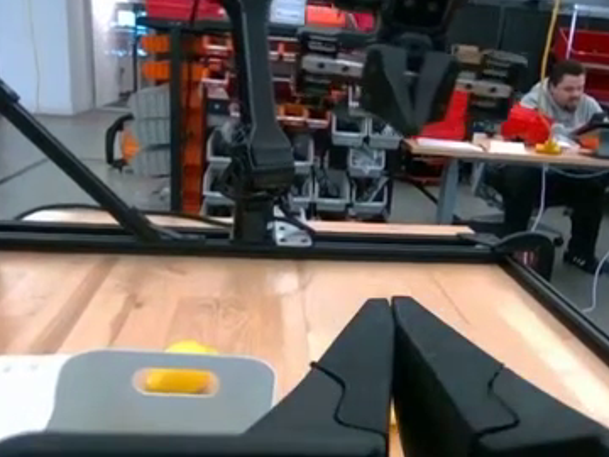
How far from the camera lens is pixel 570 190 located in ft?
9.139

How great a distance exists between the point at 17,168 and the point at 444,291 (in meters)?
3.591

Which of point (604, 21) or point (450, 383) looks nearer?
point (450, 383)

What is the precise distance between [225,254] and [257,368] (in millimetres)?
367

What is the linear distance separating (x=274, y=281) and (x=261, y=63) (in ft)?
0.900

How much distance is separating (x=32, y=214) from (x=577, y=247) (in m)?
2.886

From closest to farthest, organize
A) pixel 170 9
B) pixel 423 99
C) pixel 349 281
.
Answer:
1. pixel 423 99
2. pixel 349 281
3. pixel 170 9

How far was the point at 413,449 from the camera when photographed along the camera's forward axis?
83 mm

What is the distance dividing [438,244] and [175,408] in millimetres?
507

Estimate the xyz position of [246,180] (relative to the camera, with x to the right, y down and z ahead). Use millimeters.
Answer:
(-75, -63, 713)

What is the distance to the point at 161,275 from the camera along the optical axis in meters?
0.673

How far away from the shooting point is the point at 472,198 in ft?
10.529

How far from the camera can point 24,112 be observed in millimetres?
670

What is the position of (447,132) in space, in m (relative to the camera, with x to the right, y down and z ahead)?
(0.644, -0.429, 2.401)

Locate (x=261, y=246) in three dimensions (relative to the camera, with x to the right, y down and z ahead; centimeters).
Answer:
(-5.6, 2.3, 73.4)

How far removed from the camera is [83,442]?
0.035 metres

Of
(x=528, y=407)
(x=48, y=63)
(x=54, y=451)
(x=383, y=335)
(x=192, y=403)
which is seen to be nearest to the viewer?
(x=54, y=451)

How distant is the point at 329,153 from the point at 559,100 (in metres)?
1.097

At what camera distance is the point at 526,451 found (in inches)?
1.82

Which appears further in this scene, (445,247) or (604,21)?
(604,21)

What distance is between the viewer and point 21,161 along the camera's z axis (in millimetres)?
3700

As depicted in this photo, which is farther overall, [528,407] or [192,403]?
[192,403]

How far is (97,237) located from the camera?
733mm
